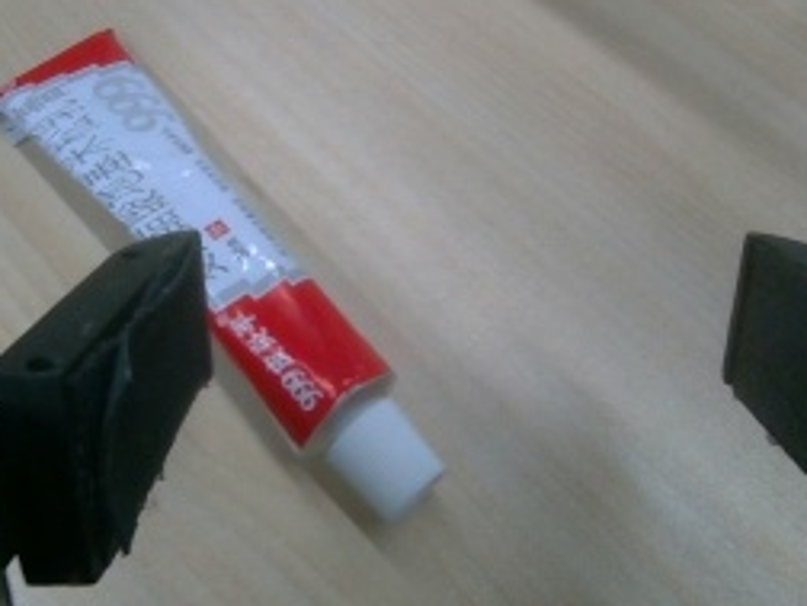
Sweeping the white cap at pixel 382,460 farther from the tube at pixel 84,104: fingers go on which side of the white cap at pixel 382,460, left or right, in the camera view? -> left
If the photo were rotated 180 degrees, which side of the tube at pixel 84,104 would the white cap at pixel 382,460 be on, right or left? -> left
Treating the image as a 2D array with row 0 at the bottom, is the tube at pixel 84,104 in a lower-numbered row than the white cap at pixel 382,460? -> no
